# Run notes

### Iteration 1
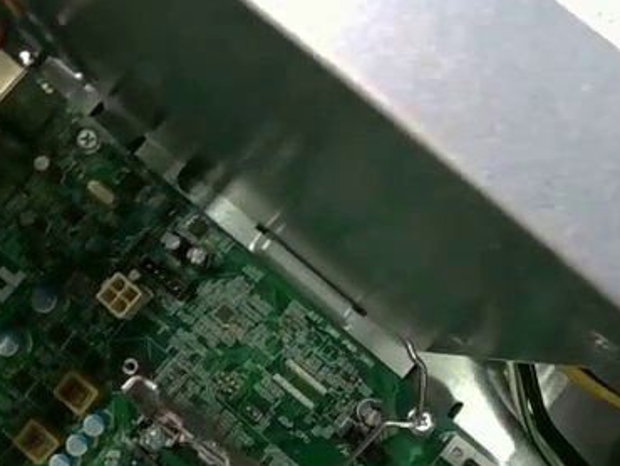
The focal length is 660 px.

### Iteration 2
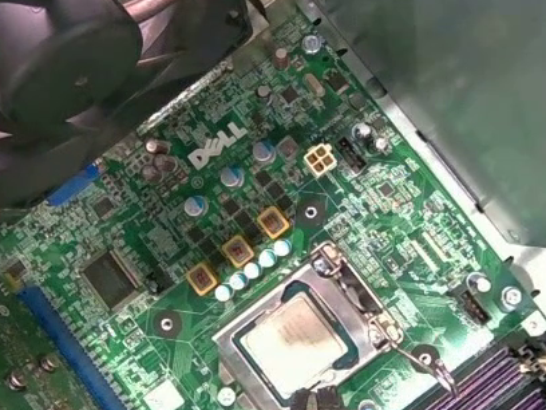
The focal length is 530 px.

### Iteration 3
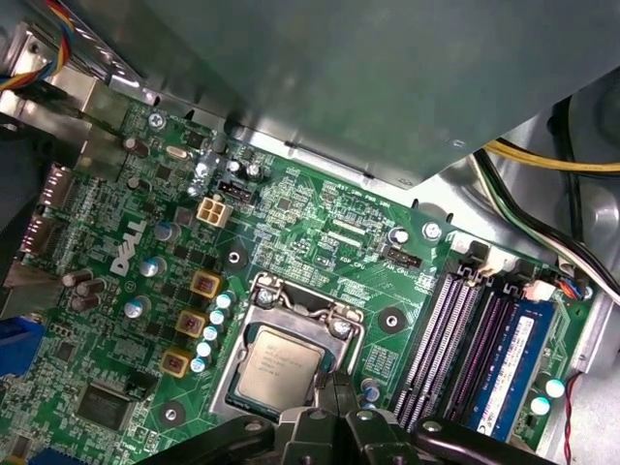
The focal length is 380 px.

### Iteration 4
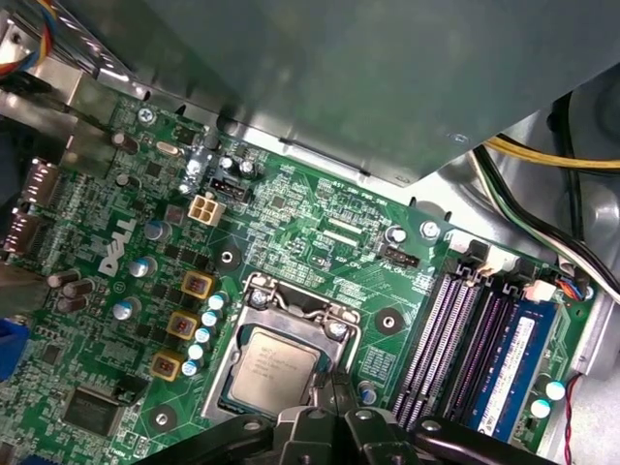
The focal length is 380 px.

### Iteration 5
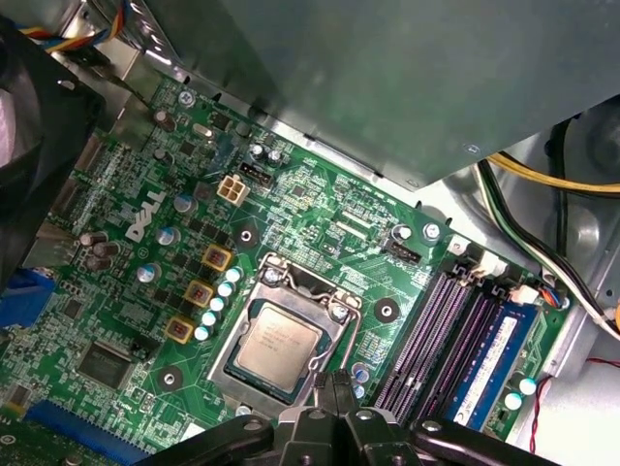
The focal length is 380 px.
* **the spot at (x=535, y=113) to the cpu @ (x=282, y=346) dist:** 0.134 metres
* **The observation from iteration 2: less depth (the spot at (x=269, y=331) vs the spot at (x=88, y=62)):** the spot at (x=88, y=62)
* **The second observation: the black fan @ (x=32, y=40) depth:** 0.110 metres
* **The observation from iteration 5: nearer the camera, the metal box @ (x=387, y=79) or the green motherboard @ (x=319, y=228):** the metal box
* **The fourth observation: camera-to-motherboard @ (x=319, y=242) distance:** 0.167 metres
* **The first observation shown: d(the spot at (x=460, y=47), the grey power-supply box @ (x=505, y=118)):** 0.008 metres
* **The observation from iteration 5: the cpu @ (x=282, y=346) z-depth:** 0.175 metres
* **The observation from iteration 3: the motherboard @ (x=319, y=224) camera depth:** 0.172 metres
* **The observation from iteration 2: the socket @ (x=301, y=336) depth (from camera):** 0.213 metres
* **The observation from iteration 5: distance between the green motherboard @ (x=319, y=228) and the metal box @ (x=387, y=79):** 0.089 metres
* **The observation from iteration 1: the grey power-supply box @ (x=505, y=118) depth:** 0.063 metres
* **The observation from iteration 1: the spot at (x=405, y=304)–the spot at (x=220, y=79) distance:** 0.070 metres
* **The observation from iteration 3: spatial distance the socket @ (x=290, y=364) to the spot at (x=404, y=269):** 0.065 metres
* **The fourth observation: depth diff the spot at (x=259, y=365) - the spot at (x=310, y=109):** 0.035 metres
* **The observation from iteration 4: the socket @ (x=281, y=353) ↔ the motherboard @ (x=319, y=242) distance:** 0.049 metres
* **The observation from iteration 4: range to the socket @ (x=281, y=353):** 0.160 metres
